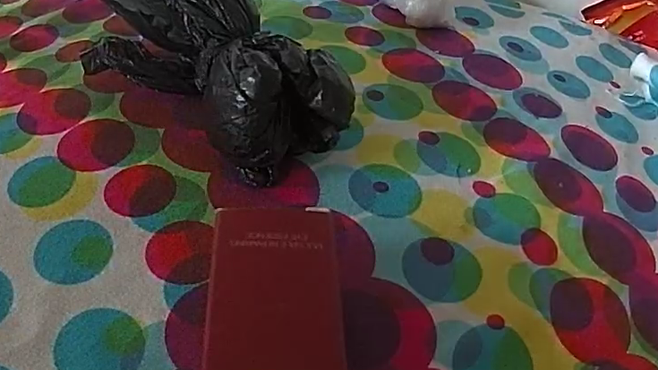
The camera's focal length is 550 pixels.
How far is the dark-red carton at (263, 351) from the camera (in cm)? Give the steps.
Actual span ~ 2.8 cm
Endpoints: (202, 349), (346, 354)
Span in pixels = sqrt((346 - 202)**2 + (354 - 349)**2) = 144 px
Distance = focal length * actual span / span in pixels = 550 * 2.8 / 144 = 10.7 cm
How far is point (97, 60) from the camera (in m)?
0.199
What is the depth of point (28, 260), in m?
0.155
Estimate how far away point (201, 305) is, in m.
0.148
